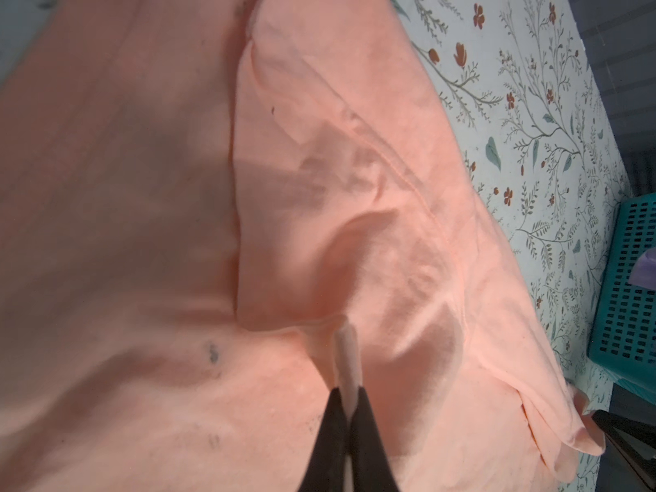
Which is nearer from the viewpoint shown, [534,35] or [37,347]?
[37,347]

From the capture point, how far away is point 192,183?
0.114 metres

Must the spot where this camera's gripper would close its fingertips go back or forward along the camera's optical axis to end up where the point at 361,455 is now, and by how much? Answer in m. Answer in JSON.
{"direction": "back", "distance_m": 0.029}

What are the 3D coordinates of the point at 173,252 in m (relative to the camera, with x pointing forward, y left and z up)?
(0.114, 0.061, -0.002)

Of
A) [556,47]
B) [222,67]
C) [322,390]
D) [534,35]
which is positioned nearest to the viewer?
[222,67]

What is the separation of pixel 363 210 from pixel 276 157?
4.8cm

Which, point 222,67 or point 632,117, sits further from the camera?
point 632,117

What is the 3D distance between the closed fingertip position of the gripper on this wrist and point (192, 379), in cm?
6.4

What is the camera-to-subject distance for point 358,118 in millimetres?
138

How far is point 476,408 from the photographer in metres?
0.232

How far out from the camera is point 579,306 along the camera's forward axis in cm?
39.0

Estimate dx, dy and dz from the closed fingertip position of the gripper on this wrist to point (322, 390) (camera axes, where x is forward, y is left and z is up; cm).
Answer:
(5.5, 0.8, -2.1)

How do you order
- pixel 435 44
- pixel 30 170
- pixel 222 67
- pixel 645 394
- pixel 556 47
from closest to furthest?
pixel 30 170 → pixel 222 67 → pixel 435 44 → pixel 556 47 → pixel 645 394

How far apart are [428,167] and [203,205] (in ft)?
0.416

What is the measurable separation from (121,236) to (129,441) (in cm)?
7.1

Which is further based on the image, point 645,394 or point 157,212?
point 645,394

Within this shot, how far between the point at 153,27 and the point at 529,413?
41.9 cm

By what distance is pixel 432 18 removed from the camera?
18.0cm

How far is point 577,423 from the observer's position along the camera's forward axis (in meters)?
0.321

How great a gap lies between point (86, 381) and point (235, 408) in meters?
0.054

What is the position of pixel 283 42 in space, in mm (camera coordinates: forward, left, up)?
(121, 19, 82)

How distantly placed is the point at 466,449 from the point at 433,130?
242 mm

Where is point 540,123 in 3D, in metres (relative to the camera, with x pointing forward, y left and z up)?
(0.277, -0.225, 0.121)

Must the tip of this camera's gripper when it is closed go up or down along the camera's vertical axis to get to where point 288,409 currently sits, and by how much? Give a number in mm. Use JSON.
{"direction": "down", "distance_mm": 25}

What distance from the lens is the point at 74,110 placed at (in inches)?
3.78

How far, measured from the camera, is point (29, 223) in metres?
0.093

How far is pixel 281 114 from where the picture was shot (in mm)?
124
